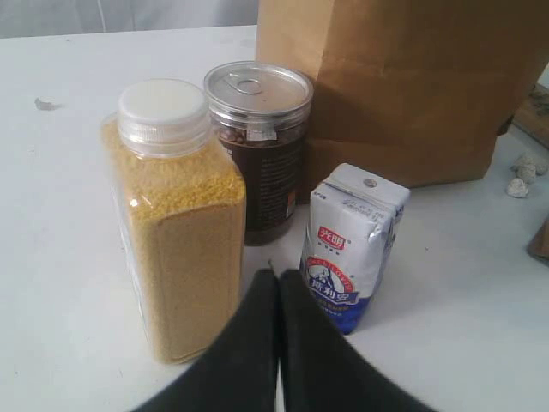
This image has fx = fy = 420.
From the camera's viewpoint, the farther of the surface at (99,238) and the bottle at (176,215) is the surface at (99,238).
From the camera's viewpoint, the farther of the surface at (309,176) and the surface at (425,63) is the surface at (309,176).
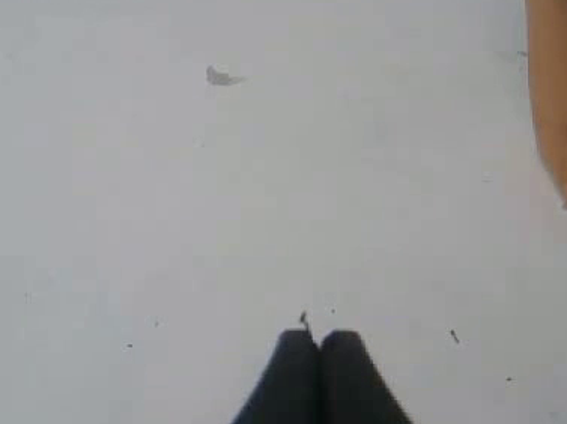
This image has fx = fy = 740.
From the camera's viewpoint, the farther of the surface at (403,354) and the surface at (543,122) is the surface at (543,122).
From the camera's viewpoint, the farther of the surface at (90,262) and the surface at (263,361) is the surface at (90,262).
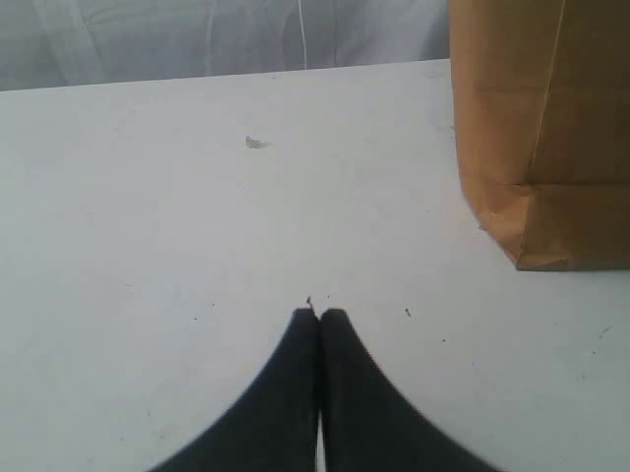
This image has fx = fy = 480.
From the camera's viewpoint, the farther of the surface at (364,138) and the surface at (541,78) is the surface at (364,138).
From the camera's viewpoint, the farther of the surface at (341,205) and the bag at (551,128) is the surface at (341,205).
